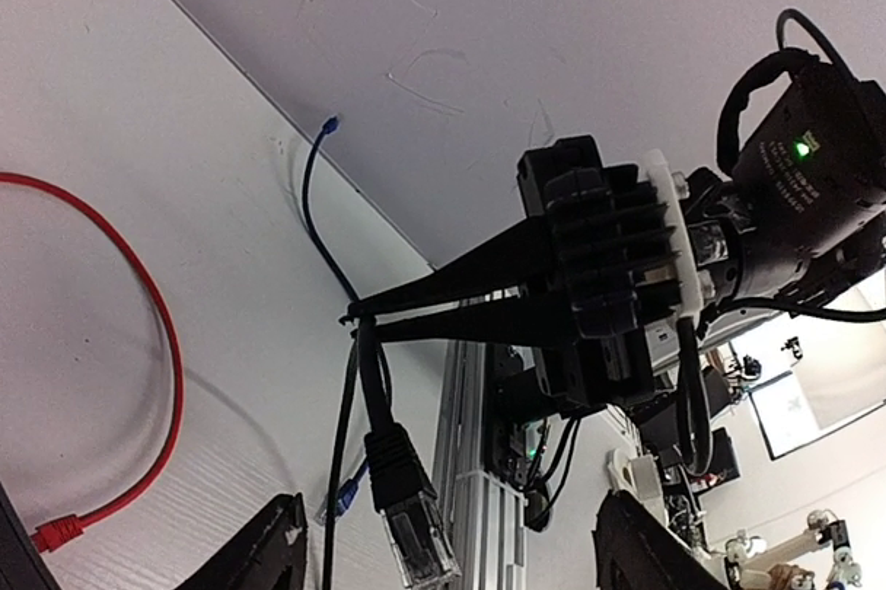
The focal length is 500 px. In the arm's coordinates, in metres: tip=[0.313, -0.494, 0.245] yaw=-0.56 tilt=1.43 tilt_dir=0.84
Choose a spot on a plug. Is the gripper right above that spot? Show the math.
Plug: pixel (402, 493)
Spot straight below the gripper: (398, 537)
Offset right in the picture ~ 0.001 m
Offset up in the picture ~ 0.012 m
Picture right, in the arm's axes = (cos(yaw), sin(yaw)) = (cos(-0.56), sin(-0.56)) = (0.847, -0.531)
Picture up, in the arm's axes = (-sin(yaw), cos(yaw)) = (0.531, 0.847)
Move = offset right * picture right + offset up * picture up = 0.001 * (0.847, -0.531) + 0.012 * (0.531, 0.847) = (0.007, 0.010) m
Goal = tip + move = (0.313, -0.494) + (0.007, 0.010) = (0.320, -0.484) m
Distance to move = sqrt(0.007**2 + 0.010**2) = 0.012 m
Lined up (within 0.02 m)? 0.012 < 0.02, so yes
